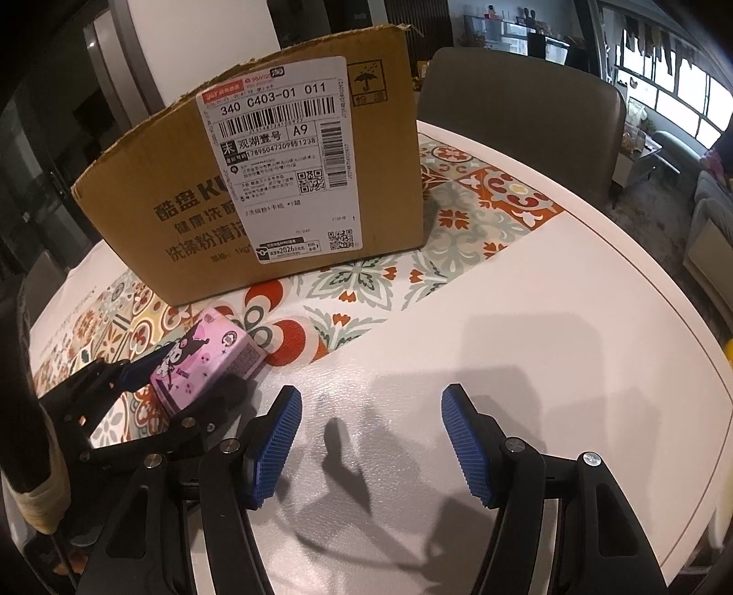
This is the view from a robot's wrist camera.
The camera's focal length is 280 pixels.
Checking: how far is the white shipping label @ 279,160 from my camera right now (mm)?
Looks like 126 mm.
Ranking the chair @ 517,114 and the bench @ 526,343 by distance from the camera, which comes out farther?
The chair, it's more distant.
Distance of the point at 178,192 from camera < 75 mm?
No.
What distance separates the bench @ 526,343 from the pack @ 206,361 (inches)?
Just about 7.2 in.
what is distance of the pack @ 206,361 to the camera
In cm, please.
13.6 cm.
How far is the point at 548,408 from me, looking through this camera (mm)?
About 124 mm.
